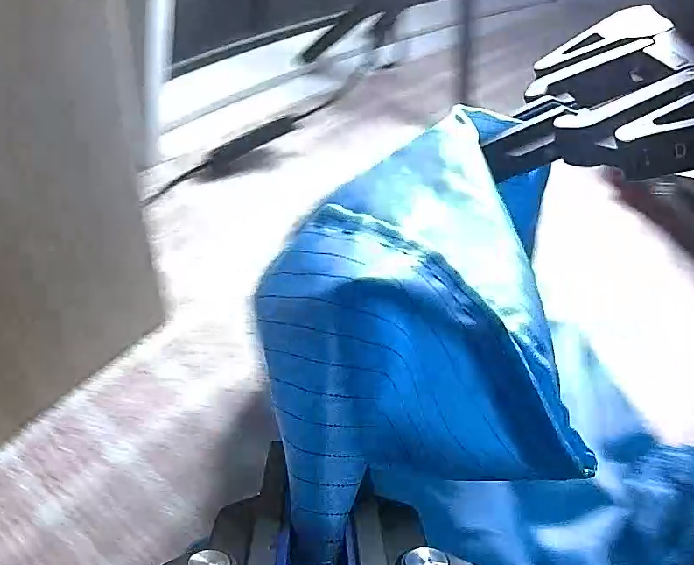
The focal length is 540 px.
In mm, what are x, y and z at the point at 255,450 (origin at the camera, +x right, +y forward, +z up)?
(-44, 251, -82)

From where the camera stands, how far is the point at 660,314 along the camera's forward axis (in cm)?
38.3

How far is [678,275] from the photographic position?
1.374 feet

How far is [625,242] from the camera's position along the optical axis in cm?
42.2

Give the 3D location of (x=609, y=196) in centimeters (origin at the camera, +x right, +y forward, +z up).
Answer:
(24.5, 45.8, 8.2)

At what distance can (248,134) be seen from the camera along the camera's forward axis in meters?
0.371

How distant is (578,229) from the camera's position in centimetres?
41.4

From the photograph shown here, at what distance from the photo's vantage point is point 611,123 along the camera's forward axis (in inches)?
6.61

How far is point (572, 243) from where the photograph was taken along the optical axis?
15.77 inches

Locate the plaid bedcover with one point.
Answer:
(48, 508)

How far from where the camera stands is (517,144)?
18.1 cm

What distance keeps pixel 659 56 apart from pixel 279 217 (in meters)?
0.241
